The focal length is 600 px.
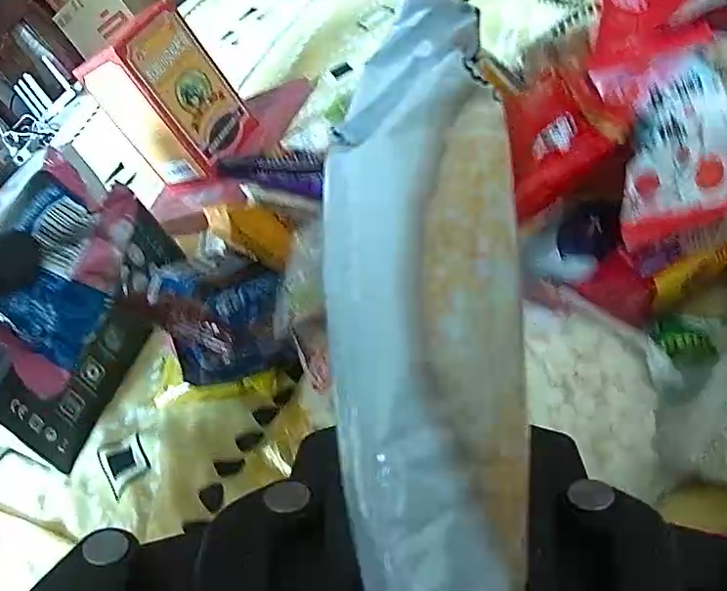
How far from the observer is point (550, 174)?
0.197 m

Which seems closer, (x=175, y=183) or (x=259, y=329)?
(x=259, y=329)

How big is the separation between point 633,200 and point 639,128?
26 mm

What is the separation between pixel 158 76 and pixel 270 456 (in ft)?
1.057

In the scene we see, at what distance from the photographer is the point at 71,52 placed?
1.820 metres

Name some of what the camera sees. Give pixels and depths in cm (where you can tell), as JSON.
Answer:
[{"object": "silver-grey rice-cracker packet", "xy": [429, 343], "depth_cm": 6.7}, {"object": "blue packet", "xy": [67, 284]}]

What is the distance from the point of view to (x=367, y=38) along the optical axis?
548mm

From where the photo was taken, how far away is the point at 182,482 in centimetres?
29.0

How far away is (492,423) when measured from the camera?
0.067 meters

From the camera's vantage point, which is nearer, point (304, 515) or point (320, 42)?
point (304, 515)

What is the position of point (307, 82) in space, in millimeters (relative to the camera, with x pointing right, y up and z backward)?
(-54, 192, -526)

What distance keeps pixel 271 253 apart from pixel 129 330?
0.530ft

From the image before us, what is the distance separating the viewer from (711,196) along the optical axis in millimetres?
167

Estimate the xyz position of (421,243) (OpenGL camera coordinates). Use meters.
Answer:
(0.007, 0.006, -0.067)

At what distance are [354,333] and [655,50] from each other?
18.4cm

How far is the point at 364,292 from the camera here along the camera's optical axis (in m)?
0.070

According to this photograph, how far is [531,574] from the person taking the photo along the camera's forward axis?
0.233 ft

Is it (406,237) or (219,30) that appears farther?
(219,30)
